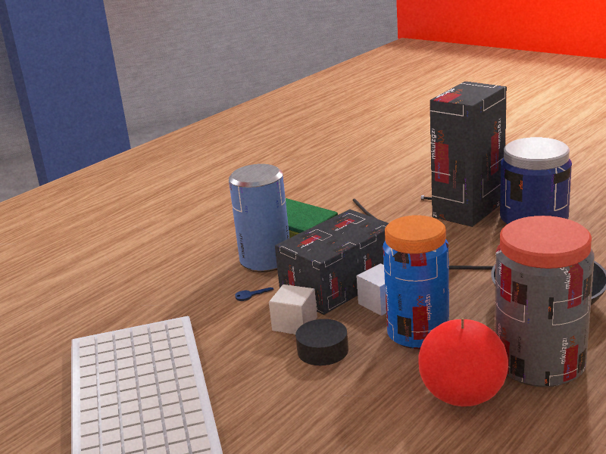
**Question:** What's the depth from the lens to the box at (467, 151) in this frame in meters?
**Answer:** 1.064m

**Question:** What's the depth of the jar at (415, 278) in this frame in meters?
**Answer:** 0.824m

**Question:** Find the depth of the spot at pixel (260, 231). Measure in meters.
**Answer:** 1.016m

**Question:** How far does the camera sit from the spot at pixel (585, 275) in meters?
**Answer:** 0.746m

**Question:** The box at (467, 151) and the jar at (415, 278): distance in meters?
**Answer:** 0.298m

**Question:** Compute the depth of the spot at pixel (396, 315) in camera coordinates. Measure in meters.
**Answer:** 0.855m

